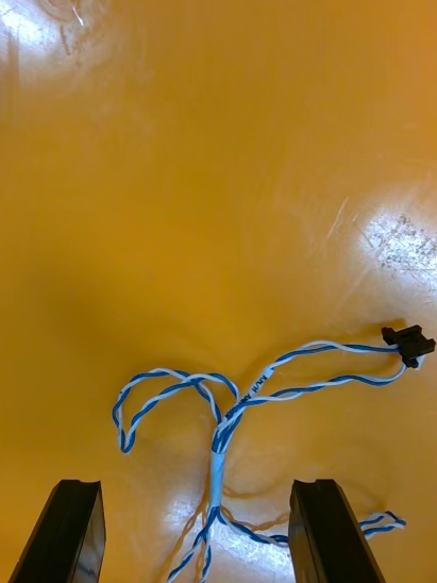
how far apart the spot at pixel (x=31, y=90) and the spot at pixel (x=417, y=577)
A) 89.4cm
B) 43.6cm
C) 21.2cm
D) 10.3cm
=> C)
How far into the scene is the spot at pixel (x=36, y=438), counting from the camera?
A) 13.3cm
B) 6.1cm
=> A)
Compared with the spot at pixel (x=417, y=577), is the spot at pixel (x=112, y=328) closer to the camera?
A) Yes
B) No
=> A)
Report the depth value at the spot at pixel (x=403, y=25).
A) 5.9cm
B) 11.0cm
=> B)
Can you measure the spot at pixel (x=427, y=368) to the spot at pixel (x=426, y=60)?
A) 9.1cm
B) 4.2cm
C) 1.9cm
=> A)
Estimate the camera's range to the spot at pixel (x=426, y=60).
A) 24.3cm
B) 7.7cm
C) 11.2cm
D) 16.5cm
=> C)
